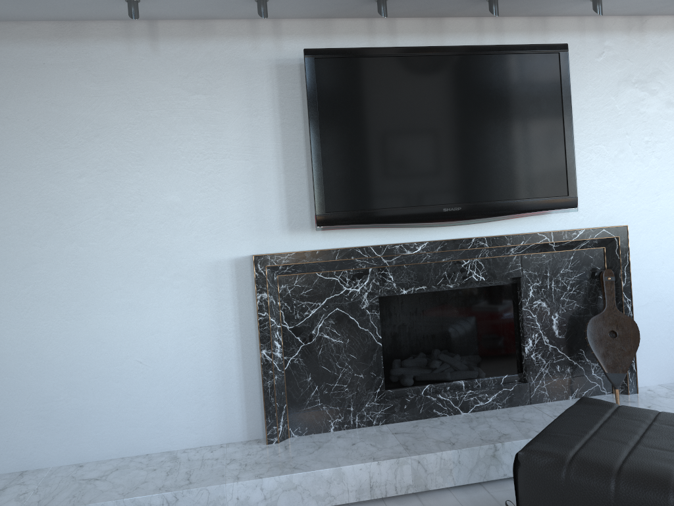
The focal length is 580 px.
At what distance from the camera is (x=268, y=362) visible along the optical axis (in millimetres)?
2352

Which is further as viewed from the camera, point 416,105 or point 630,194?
point 630,194

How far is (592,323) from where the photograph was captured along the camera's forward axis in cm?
257

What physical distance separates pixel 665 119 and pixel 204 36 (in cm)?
214

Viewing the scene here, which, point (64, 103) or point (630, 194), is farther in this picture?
point (630, 194)

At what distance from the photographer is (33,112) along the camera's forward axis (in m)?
2.26

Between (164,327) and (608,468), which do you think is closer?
(608,468)

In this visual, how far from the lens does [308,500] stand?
207 centimetres

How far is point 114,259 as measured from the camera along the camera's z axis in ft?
7.60

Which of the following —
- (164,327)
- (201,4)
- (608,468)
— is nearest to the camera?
(608,468)

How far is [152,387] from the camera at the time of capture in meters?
2.35

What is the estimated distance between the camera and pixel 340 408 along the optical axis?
2.45 meters

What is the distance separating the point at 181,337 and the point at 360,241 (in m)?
0.84

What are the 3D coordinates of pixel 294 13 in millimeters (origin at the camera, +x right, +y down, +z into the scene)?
(-173, -881, 2379)

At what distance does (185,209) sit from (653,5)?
223cm

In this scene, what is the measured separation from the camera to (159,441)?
2.35 m

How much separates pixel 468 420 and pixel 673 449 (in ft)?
3.35

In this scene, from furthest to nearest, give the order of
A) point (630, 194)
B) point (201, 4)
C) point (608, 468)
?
point (630, 194), point (201, 4), point (608, 468)

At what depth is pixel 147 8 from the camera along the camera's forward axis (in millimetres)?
2212

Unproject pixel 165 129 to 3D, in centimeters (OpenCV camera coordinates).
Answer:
(-69, -40, 235)

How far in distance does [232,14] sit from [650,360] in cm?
244

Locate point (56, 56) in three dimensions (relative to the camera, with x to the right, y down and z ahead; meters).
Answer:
(-1.10, -0.68, 2.28)

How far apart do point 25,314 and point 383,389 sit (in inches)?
57.7
